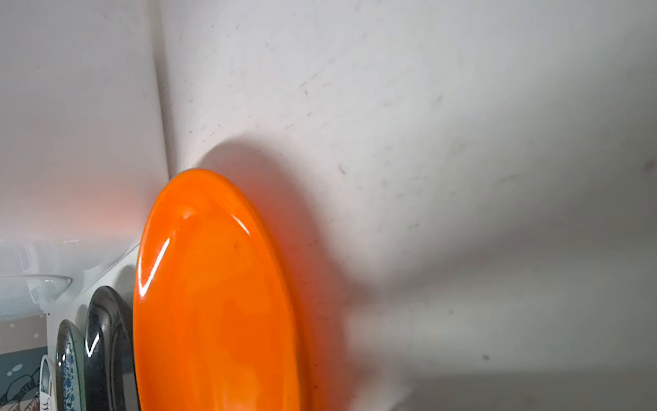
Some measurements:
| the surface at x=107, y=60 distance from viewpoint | 0.18 meters |
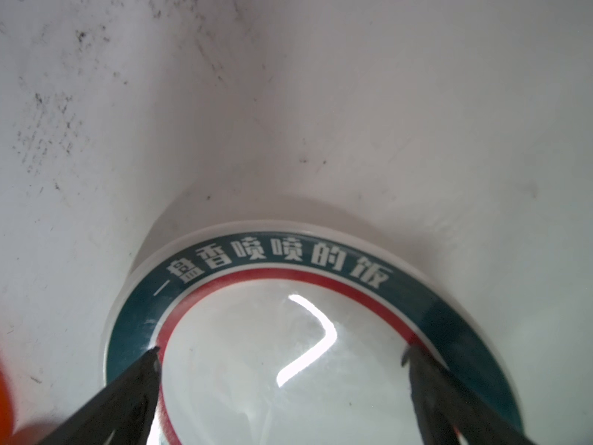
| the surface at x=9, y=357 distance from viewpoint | 0.16 meters |
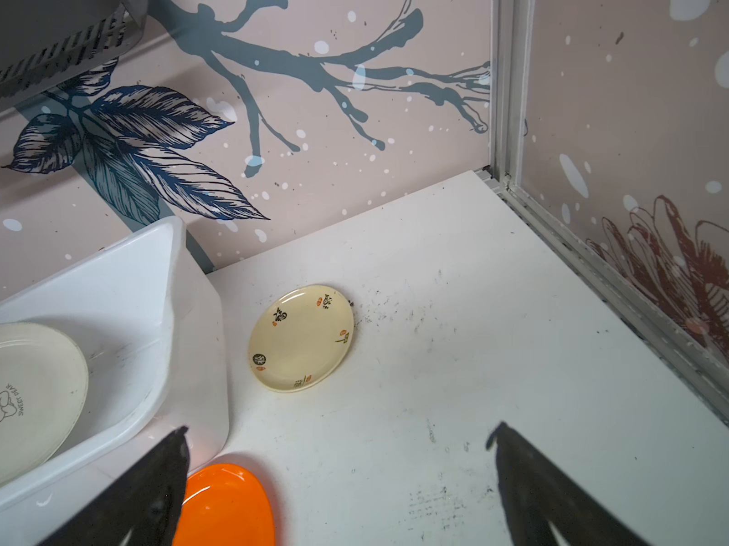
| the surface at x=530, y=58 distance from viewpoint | 0.43 meters |
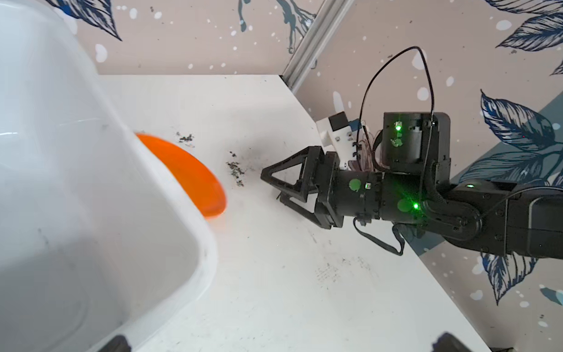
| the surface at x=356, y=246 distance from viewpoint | 0.55 meters |
